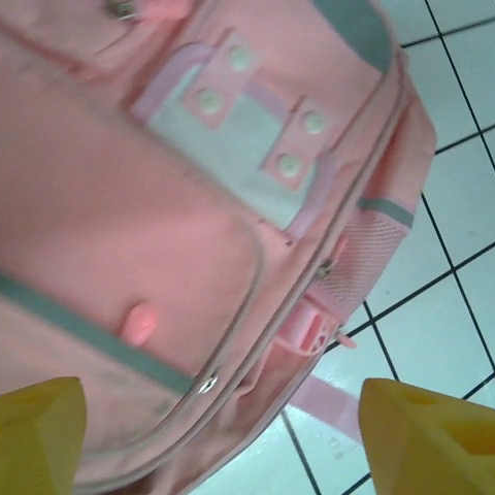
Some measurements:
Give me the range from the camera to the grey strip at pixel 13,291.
The grey strip at pixel 13,291 has a depth from the camera of 7.0 inches.
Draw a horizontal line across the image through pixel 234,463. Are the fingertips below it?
No.
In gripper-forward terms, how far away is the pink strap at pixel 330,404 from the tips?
The forward offset of the pink strap at pixel 330,404 from the gripper's fingertips along the gripper's pointing direction is 5.9 inches.
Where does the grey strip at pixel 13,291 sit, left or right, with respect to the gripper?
For alignment with the grey strip at pixel 13,291, the direction of travel is left.
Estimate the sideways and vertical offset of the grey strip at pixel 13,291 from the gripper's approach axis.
To center the grey strip at pixel 13,291 on the tool axis, the gripper moves 3.6 inches to the left and 0.9 inches down.
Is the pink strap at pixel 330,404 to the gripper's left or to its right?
In this image, the pink strap at pixel 330,404 sits on the gripper's right.
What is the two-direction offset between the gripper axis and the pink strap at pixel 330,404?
The sideways and vertical offset from the gripper's axis to the pink strap at pixel 330,404 is 3.3 inches to the right and 6.4 inches down.
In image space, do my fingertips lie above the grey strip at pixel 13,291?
No.
